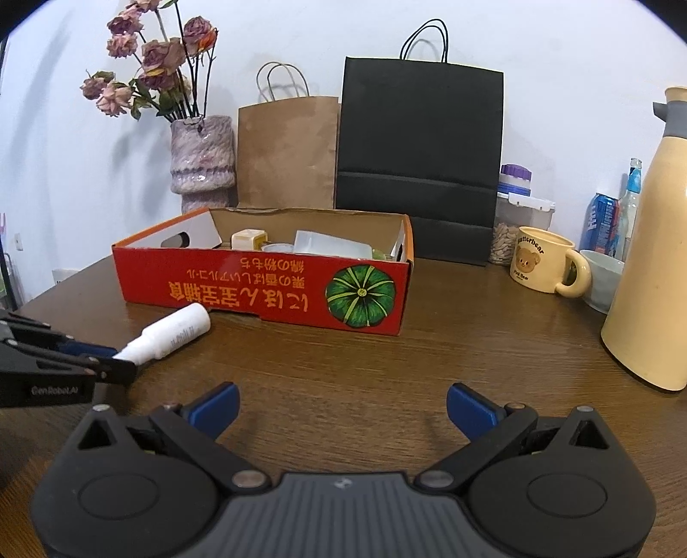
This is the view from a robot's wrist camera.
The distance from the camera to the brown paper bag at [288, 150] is 50.8 cm.
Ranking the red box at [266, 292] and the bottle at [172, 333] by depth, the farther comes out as the red box.
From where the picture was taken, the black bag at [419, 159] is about 43.6 cm away.
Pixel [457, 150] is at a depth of 41.6 cm.
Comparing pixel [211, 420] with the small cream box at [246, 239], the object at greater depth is the small cream box at [246, 239].
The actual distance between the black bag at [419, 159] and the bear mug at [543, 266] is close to 24.2 cm.
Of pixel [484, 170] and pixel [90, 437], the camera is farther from pixel [484, 170].
